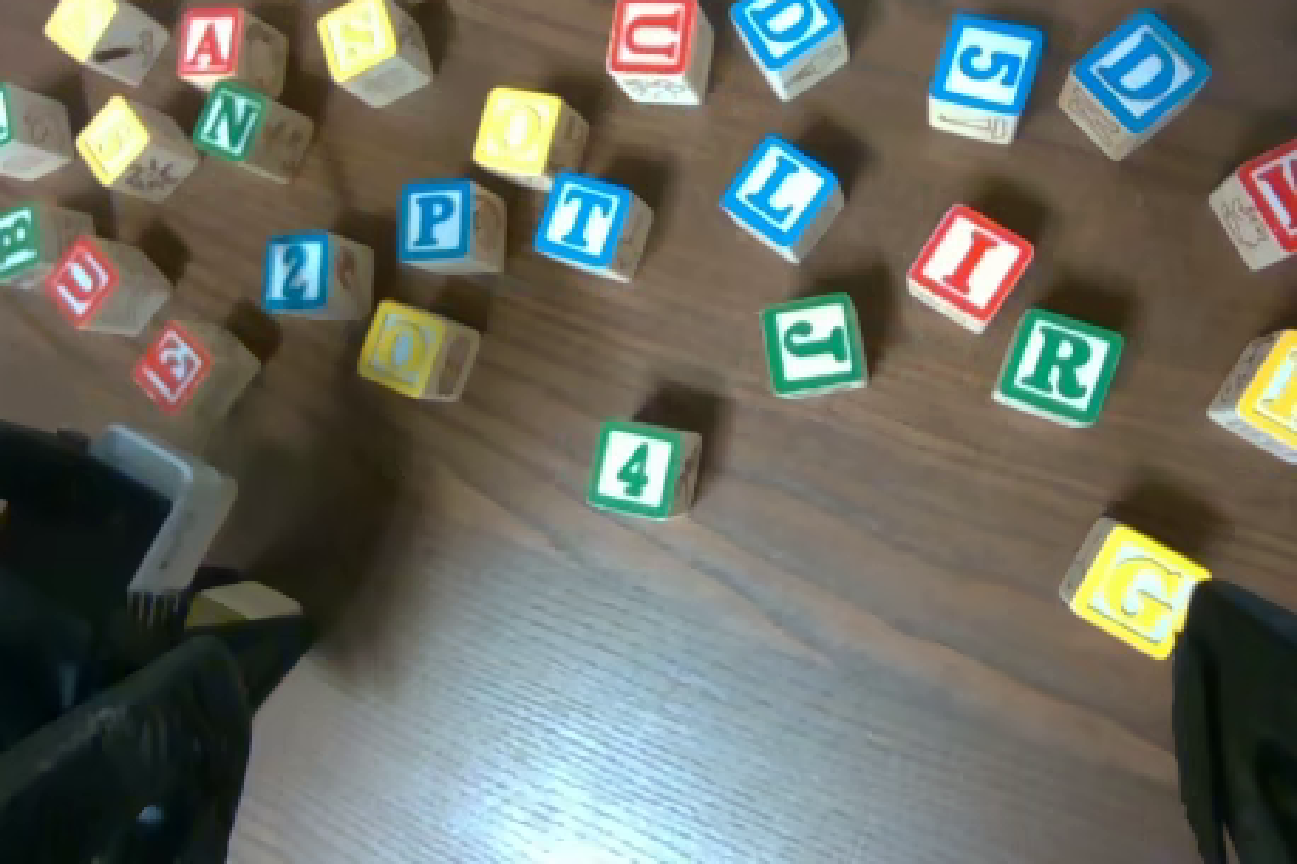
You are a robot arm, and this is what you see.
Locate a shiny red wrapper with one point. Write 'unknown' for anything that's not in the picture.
unknown
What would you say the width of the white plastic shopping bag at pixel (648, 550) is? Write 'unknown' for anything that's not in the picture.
unknown
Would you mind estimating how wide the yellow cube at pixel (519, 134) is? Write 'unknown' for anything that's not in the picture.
4.1 cm
